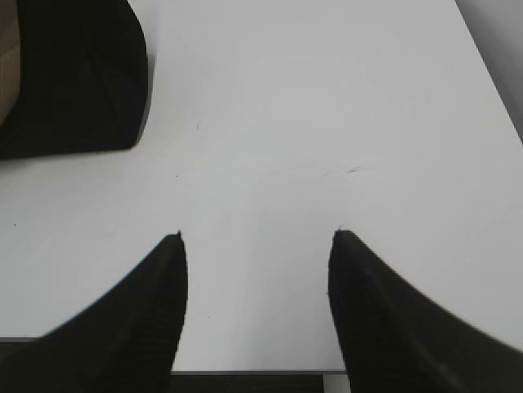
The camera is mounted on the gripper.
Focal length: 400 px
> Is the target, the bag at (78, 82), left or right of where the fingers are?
left
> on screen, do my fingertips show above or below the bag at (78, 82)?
below
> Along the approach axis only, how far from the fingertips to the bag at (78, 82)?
255 mm
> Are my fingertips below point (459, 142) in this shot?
yes
